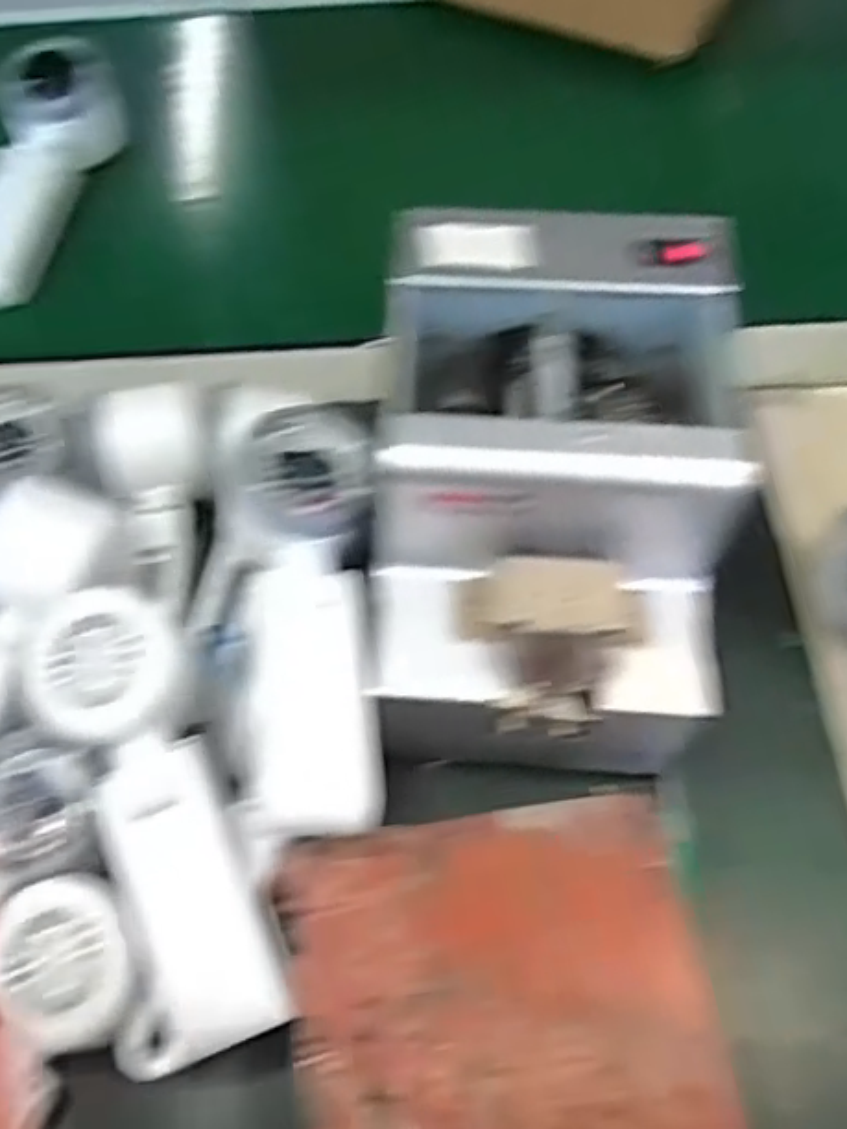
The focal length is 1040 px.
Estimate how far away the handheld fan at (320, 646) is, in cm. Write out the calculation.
Edges: (312, 408), (312, 833)
True size ≈ 16.5 cm
Apparent size = 833 - 408 = 425 px
Depth = focal length * true size / apparent size = 1040 * 16.5 / 425 = 40.4 cm
